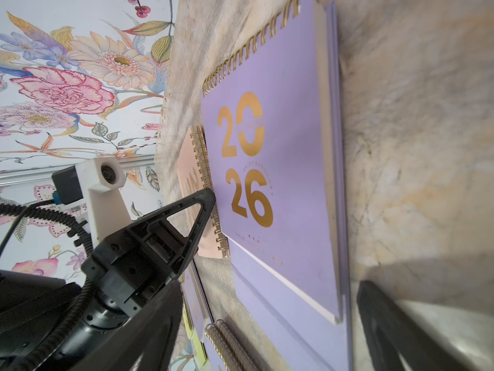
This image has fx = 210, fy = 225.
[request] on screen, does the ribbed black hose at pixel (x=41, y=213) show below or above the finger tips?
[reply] Above
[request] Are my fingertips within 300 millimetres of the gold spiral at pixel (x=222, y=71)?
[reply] Yes
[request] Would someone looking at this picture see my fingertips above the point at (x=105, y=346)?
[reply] Yes
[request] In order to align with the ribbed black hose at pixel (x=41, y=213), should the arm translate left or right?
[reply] Left
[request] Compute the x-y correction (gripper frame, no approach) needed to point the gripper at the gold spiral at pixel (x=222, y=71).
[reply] Left 0.039 metres and up 0.085 metres
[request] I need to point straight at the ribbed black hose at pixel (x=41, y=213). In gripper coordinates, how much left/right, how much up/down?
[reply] Left 0.216 metres and down 0.026 metres
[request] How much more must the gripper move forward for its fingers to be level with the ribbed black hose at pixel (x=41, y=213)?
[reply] About 0.094 metres
